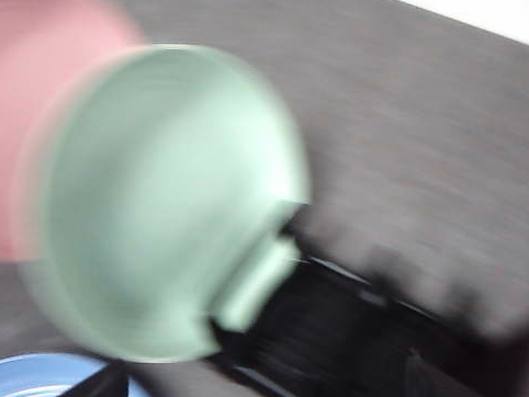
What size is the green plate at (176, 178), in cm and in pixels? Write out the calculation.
True size ≈ 19.2 cm
Edge pixels: (144, 360), (198, 47)
Size in pixels = √((198 - 144)² + (360 - 47)²) = 318 px
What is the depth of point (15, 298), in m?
0.390
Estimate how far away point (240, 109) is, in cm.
34.9
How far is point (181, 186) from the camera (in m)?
0.340
